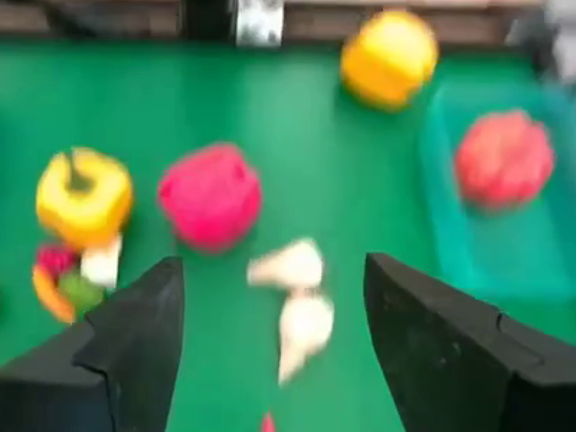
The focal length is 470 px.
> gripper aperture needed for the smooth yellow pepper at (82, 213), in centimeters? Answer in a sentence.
To fit around the smooth yellow pepper at (82, 213), the fingers should spread 8 cm.
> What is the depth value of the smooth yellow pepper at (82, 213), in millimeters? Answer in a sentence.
The distance from the camera to the smooth yellow pepper at (82, 213) is 372 mm.
